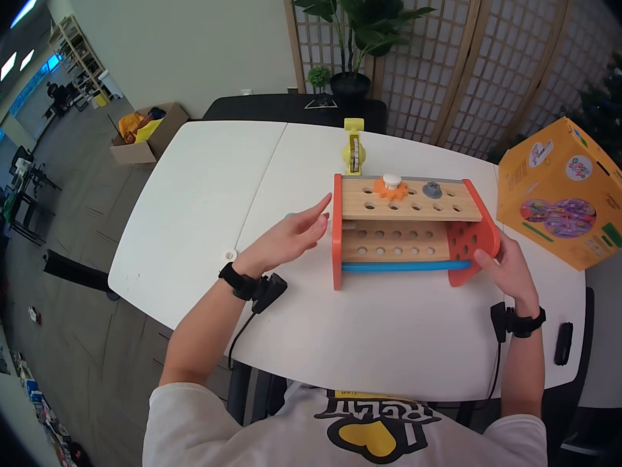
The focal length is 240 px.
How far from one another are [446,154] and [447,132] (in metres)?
0.741

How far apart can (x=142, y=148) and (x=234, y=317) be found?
163.2 centimetres

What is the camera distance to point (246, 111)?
4.007ft

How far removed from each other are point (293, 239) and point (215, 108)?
4.269ft

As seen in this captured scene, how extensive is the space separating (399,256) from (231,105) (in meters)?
1.322

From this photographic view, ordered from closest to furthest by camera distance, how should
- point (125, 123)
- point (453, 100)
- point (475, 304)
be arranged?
1. point (475, 304)
2. point (453, 100)
3. point (125, 123)

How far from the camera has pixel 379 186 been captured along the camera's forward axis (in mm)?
347

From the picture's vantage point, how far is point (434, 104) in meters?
0.973

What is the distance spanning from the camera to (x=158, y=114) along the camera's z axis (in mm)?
1562

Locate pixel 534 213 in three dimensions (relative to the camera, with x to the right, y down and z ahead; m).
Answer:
(0.498, -0.040, 0.356)

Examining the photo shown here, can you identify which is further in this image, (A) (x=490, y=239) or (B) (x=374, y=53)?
(B) (x=374, y=53)

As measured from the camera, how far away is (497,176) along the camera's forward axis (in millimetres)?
500

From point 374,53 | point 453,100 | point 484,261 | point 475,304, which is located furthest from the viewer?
point 453,100

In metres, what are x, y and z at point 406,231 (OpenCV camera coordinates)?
(0.191, -0.003, 0.454)

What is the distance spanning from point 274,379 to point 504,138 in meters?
1.671

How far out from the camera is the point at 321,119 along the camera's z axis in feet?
3.606

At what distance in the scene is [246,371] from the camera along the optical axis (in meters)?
0.453

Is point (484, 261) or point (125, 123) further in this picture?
point (125, 123)

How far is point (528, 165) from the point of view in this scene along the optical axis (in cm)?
33.6

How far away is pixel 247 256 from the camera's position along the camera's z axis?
1.104 ft

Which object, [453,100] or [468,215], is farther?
[453,100]

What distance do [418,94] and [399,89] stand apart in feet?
0.334

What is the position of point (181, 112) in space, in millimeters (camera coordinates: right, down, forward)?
(-989, -907, 1450)
